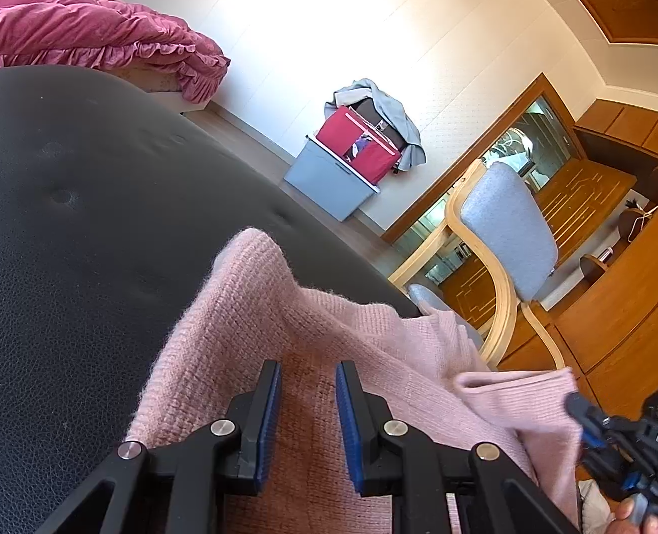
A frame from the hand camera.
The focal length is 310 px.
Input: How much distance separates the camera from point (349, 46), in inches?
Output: That's 68.3 inches.
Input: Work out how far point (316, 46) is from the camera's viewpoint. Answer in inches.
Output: Somewhere near 68.5 inches.
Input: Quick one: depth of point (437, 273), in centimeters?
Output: Roughly 289.8 centimeters from the viewpoint.
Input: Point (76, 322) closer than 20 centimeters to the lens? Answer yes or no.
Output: Yes
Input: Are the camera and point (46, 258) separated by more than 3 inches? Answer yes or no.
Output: Yes
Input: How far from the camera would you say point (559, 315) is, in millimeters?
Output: The camera is 1257 millimeters from point (559, 315).
